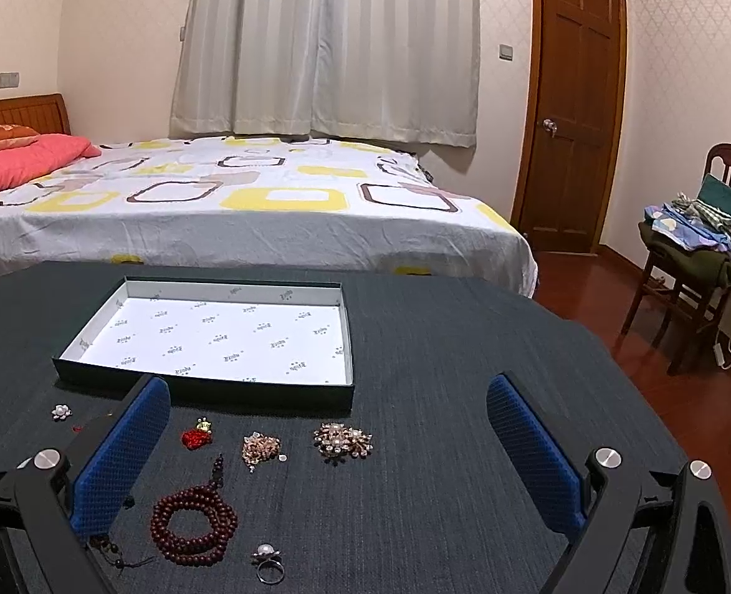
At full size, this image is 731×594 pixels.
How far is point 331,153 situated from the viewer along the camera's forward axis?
154.8cm

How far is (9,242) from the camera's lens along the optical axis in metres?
0.615

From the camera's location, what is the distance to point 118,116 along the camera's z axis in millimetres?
1722

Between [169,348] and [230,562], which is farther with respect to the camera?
[169,348]

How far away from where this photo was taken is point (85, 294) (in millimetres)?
507

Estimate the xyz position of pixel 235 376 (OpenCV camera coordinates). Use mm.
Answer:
(-137, 86, 389)

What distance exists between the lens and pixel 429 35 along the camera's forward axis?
5.453ft

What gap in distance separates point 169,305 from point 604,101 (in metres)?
2.676

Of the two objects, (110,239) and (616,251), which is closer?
(110,239)

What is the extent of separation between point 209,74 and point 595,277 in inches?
100.10

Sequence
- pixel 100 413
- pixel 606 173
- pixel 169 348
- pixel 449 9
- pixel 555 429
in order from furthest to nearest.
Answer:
pixel 606 173
pixel 449 9
pixel 169 348
pixel 100 413
pixel 555 429

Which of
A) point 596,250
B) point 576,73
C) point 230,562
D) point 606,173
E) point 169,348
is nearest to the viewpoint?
point 230,562

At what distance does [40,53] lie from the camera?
50.16 inches

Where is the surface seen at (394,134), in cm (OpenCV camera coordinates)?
(16.1, -83.8, 187.5)

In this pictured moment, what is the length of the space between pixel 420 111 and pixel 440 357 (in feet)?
5.771

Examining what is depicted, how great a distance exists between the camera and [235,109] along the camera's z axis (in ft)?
5.697

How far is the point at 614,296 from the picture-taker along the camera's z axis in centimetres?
189.9

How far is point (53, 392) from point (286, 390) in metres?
0.267

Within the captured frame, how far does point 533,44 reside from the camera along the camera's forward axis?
1753 mm

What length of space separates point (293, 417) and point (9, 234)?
86.0cm

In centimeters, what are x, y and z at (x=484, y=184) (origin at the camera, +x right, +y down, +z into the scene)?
(72.3, -66.0, 215.5)

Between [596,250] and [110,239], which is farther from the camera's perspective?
[596,250]

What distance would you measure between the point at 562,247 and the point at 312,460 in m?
2.556
